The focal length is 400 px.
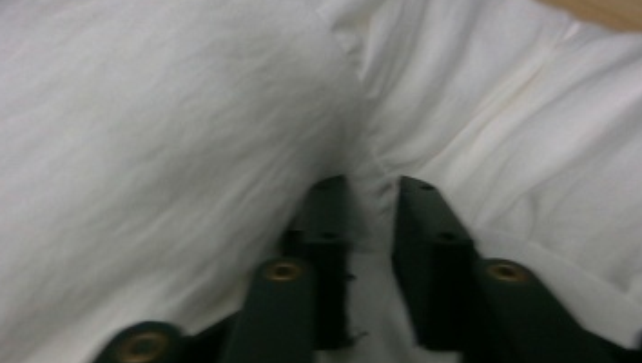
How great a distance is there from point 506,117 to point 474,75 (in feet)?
0.08

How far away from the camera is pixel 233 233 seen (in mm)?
111

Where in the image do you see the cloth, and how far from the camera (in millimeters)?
(131, 113), 124 millimeters

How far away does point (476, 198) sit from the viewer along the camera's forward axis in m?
0.14

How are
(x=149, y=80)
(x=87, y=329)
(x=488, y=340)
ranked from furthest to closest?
(x=149, y=80) → (x=87, y=329) → (x=488, y=340)

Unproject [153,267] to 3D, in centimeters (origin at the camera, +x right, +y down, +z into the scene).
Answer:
(-4.3, 2.2, 10.1)

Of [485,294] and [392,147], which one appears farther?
[392,147]

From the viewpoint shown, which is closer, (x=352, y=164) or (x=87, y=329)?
(x=87, y=329)

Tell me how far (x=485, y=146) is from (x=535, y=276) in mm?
101

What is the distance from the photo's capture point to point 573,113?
152 millimetres

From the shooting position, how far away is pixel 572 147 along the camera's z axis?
141 mm

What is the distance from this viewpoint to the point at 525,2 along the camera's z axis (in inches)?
7.45

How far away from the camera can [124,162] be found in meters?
0.11

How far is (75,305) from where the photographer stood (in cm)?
9.6

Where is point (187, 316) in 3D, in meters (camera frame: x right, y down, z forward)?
(-0.032, 0.032, 0.093)

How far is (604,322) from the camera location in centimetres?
9.2

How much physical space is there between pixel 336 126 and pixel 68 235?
94 mm

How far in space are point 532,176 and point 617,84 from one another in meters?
0.06
